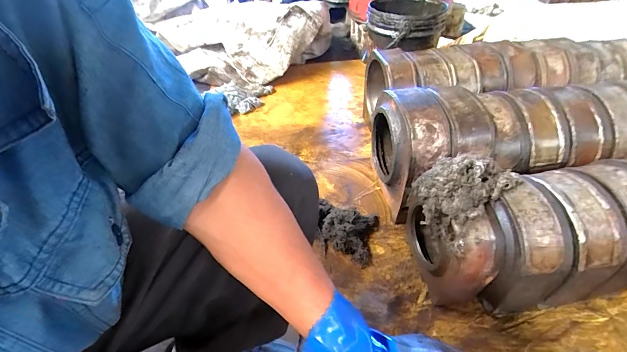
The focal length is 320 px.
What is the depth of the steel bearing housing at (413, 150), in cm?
86.4
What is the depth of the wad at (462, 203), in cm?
62.2
